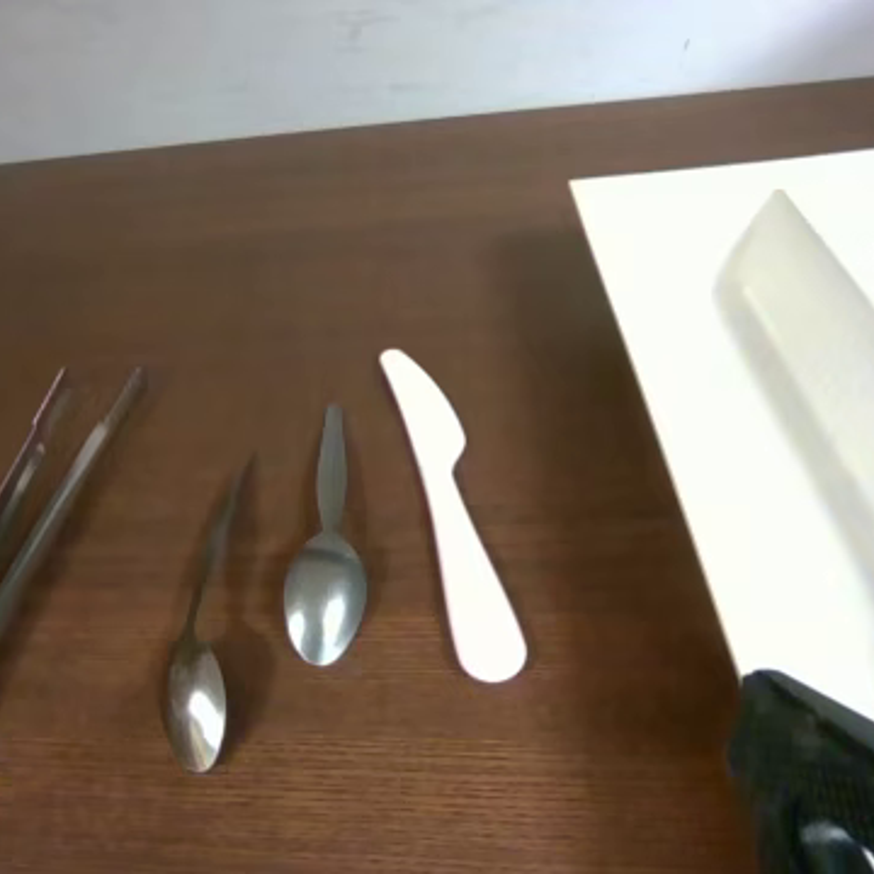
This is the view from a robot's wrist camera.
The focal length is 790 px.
Starting at the white plastic knife at <484, 622> in the picture, which horizontal direction leads away from the spoon at <326, 579>, left or right?
right
A tool is carried from the spoon at <326, 579> straight over to the white plastic knife at <484, 622>. Does it head right or left in the picture?
right
